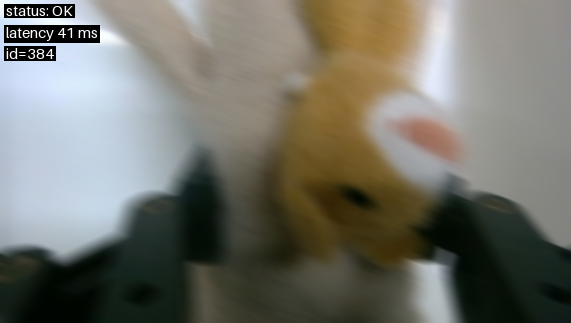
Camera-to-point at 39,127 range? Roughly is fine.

The depth is 0.10 meters.

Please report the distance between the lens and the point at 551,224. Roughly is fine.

Somewhere near 0.16 meters.

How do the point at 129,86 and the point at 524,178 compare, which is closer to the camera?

Closer: the point at 129,86

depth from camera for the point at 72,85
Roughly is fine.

It's roughly 0.10 meters from the lens.

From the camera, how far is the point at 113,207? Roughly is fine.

0.11 meters.

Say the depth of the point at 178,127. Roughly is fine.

Depth: 0.11 meters.

